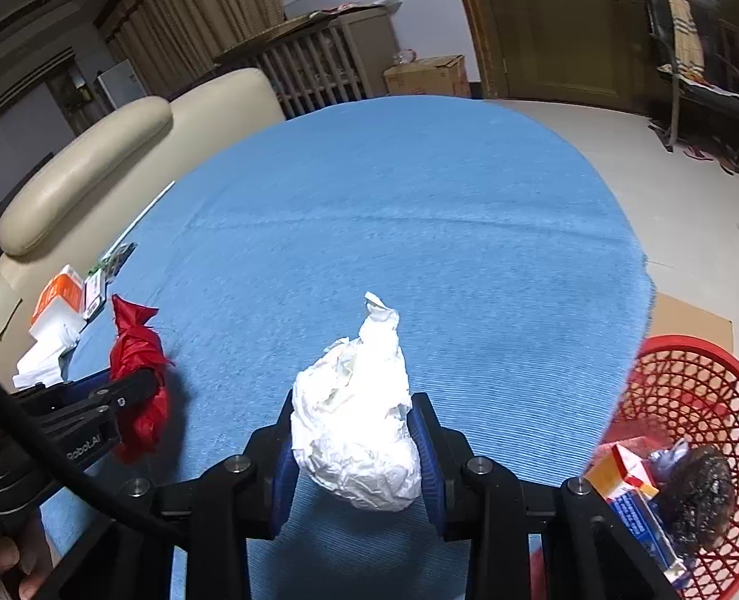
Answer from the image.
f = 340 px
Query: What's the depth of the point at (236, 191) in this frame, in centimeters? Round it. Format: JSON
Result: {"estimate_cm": 49}
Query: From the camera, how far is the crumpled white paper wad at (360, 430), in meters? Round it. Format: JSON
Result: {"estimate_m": 0.09}
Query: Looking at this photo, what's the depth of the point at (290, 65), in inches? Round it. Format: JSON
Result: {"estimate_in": 72}
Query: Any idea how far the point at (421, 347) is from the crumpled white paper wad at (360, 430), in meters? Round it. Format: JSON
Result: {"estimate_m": 0.13}
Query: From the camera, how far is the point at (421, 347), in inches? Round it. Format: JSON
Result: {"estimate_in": 8}
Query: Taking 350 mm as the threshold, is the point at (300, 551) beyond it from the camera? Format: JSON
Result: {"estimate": false}
